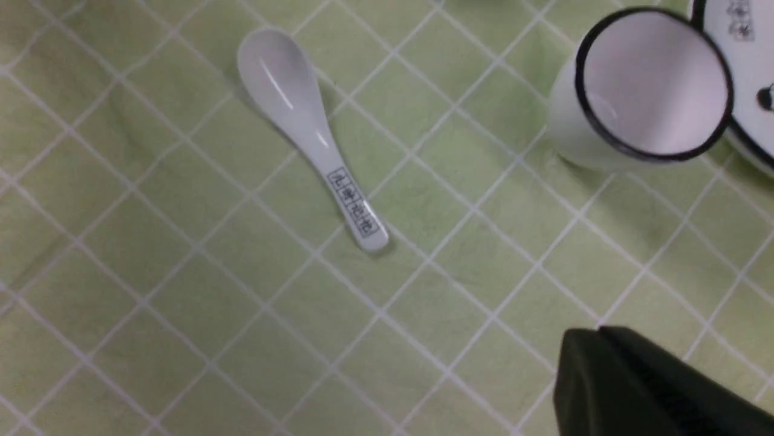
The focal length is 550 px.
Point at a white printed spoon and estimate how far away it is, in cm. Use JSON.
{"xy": [314, 134], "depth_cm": 30.1}
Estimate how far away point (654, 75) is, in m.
0.27
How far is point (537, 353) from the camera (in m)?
0.30
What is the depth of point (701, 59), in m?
0.26
